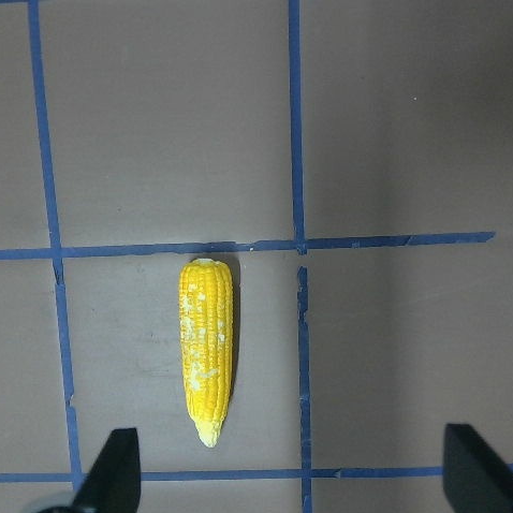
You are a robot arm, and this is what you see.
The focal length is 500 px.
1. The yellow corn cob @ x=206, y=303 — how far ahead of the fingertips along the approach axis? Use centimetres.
~27.9 cm
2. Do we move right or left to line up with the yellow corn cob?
left
